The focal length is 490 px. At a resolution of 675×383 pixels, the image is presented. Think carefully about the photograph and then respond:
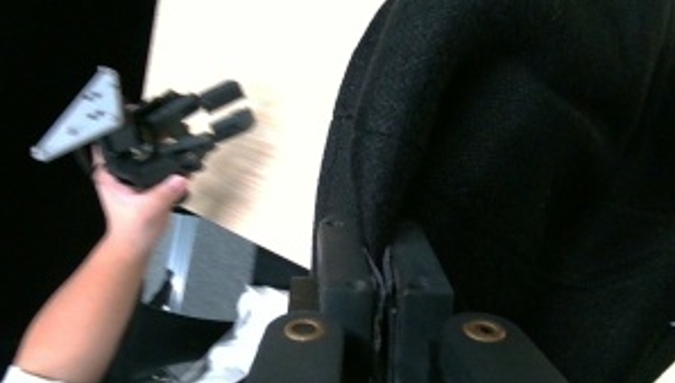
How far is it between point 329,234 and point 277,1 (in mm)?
480

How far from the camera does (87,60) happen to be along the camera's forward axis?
111.3 cm

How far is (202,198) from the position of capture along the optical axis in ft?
1.98

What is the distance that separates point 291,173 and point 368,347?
17.09 inches

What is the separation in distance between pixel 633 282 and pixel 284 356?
14.4 cm

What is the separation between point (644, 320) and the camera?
0.527 feet

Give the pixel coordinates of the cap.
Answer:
(544, 118)

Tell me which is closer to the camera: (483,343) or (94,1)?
(483,343)

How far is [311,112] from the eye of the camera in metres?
0.49

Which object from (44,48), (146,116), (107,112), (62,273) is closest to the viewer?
(107,112)

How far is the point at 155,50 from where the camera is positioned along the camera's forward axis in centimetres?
67.1

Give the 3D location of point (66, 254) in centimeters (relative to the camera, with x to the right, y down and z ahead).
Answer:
(-70.5, 16.5, 125.0)

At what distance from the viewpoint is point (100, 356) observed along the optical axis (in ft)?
1.67

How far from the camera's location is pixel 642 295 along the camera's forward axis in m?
0.16

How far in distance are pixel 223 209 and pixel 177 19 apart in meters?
0.26

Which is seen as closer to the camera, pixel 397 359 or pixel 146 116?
pixel 397 359

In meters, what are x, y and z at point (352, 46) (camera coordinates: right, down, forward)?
(0.013, -0.133, 0.462)

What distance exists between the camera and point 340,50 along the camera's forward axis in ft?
1.54
